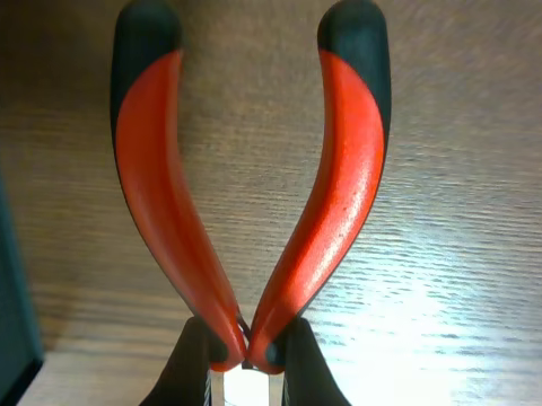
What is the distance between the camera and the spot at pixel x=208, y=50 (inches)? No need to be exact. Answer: Looks like 5 inches.
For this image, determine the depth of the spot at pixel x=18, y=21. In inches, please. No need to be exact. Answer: Maybe 5 inches.
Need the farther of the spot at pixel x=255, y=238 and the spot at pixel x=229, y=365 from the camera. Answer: The spot at pixel x=255, y=238 is the more distant one.
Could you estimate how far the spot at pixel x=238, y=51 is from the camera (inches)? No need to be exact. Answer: Approximately 5 inches.
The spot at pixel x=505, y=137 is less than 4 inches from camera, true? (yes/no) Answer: No.
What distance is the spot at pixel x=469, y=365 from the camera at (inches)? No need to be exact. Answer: About 7 inches.
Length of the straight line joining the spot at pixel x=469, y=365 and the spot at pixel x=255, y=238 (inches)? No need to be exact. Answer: Best guess: 5 inches.
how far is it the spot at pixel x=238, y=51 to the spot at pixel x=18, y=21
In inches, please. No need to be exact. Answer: They're about 3 inches apart.
